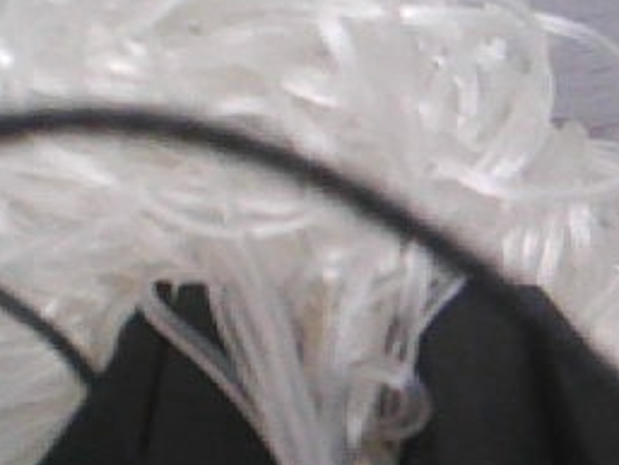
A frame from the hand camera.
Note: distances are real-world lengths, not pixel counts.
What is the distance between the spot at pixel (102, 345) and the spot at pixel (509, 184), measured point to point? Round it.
Estimated: 0.05 meters.
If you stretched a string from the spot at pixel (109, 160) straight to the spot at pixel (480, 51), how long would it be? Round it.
Around 0.05 meters.
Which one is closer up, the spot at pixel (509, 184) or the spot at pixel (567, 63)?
The spot at pixel (509, 184), it seems.
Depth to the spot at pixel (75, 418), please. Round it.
That's 0.09 meters.
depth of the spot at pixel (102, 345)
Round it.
It's 0.12 meters away.
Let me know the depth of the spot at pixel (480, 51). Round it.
I'd estimate 0.15 meters.
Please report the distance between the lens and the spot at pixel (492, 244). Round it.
0.14 meters from the camera.
